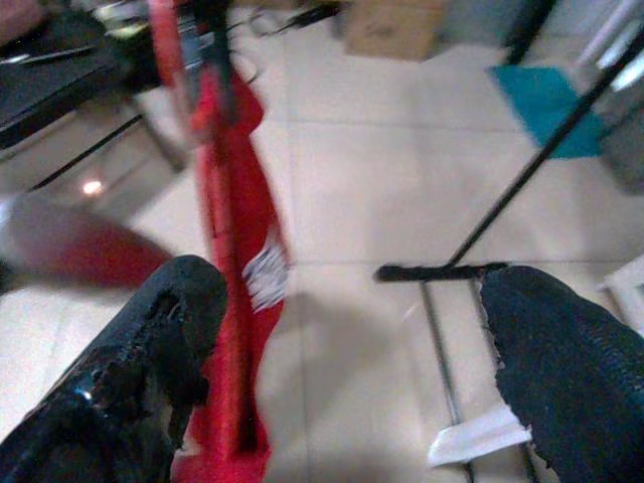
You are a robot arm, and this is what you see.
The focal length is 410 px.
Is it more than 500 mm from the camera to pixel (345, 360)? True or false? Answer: true
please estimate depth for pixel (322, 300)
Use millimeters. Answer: 974 mm
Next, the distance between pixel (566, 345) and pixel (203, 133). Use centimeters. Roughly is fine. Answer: 24 cm
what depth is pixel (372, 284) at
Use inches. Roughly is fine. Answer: 40 in
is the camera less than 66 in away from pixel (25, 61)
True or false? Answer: true
